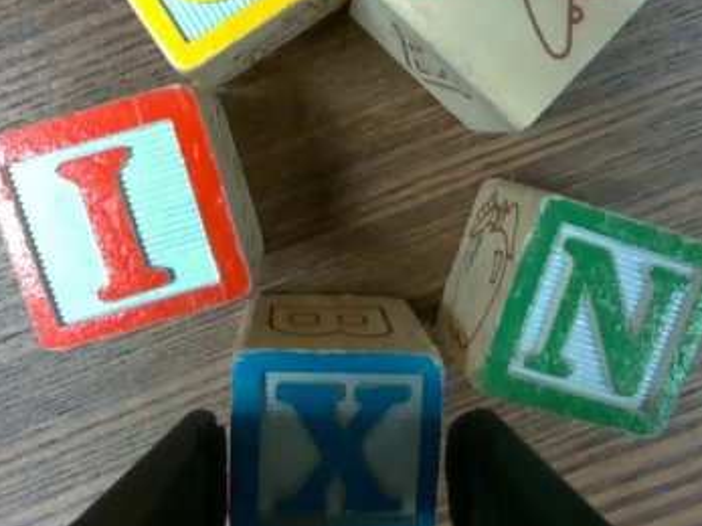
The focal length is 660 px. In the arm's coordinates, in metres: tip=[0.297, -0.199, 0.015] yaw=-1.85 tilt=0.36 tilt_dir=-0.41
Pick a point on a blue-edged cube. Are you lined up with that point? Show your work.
Blue-edged cube: at (338, 371)
Spot straight below the gripper: (339, 444)
Offset right in the picture: about 0.000 m
Offset up in the picture: about 0.012 m
Picture right, in the arm's axes = (cos(yaw), sin(yaw)) = (cos(-1.85), sin(-1.85)) = (-0.276, -0.961)
Picture up, in the arm's axes = (-sin(yaw), cos(yaw)) = (0.961, -0.276)
Move = offset right * picture right + offset up * picture up = 0.000 * (-0.276, -0.961) + 0.012 * (0.961, -0.276) = (0.012, -0.003) m
Target = tip + move = (0.297, -0.199) + (0.012, -0.003) = (0.309, -0.202) m
Length of the move = sqrt(0.012^2 + (-0.003)^2) = 0.012 m
Lined up (within 0.02 m)? 0.012 < 0.02, so yes
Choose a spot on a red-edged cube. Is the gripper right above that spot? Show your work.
Red-edged cube: at (114, 179)
Spot straight below the gripper: (339, 444)
Offset right in the picture: about -0.030 m
Offset up in the picture: about 0.038 m
Picture right, in the arm's axes = (cos(yaw), sin(yaw)) = (cos(-1.85), sin(-1.85)) = (-0.276, -0.961)
Picture up, in the arm's axes = (-sin(yaw), cos(yaw)) = (0.961, -0.276)
Move = offset right * picture right + offset up * picture up = -0.030 * (-0.276, -0.961) + 0.038 * (0.961, -0.276) = (0.045, 0.018) m
Target = tip + move = (0.297, -0.199) + (0.045, 0.018) = (0.342, -0.181) m
Length of the move = sqrt(0.045^2 + 0.018^2) = 0.048 m
Lined up (within 0.02 m)? 0.048 >= 0.02, so no
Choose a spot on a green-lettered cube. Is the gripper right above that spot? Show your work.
Green-lettered cube: at (581, 290)
Spot straight below the gripper: (339, 444)
Offset right in the picture: about 0.034 m
Offset up in the picture: about 0.023 m
Picture right, in the arm's axes = (cos(yaw), sin(yaw)) = (cos(-1.85), sin(-1.85)) = (-0.276, -0.961)
Picture up, in the arm's axes = (-sin(yaw), cos(yaw)) = (0.961, -0.276)
Move = offset right * picture right + offset up * picture up = 0.034 * (-0.276, -0.961) + 0.023 * (0.961, -0.276) = (0.013, -0.039) m
Target = tip + move = (0.297, -0.199) + (0.013, -0.039) = (0.310, -0.238) m
Length of the move = sqrt(0.013^2 + (-0.039)^2) = 0.041 m
Lined up (within 0.02 m)? 0.041 >= 0.02, so no
